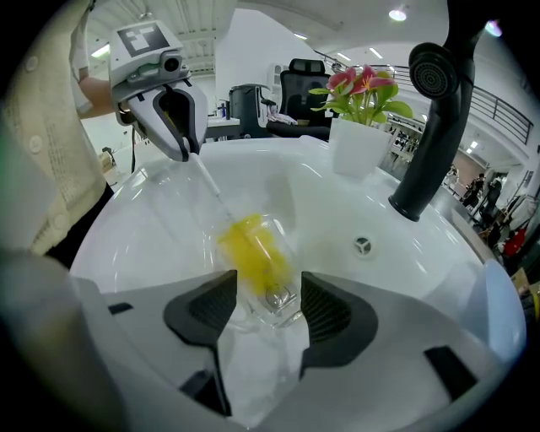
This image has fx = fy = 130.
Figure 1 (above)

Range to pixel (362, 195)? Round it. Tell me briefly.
Depth: 5 in.
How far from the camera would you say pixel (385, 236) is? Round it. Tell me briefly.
I'd say 4 in.
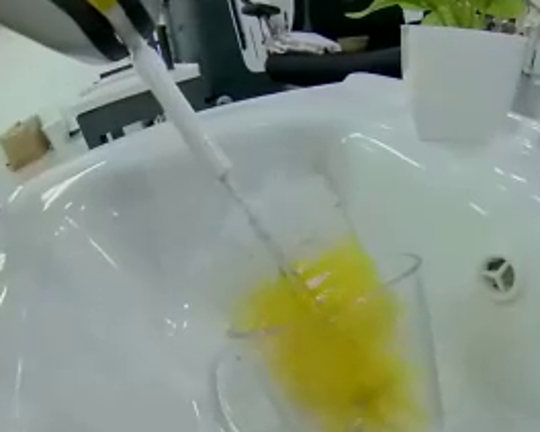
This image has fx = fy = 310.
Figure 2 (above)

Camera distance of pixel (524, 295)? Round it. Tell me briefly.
That's 4 in.
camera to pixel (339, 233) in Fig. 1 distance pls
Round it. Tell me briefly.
Looks like 6 in.
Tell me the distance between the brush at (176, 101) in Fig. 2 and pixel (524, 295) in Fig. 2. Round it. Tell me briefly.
roughly 6 in
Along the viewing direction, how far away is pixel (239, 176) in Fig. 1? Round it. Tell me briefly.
It's about 9 in away.
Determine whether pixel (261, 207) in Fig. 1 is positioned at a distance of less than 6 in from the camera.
no
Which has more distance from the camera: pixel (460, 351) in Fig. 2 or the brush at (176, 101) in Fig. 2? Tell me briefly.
I'd go with pixel (460, 351) in Fig. 2.
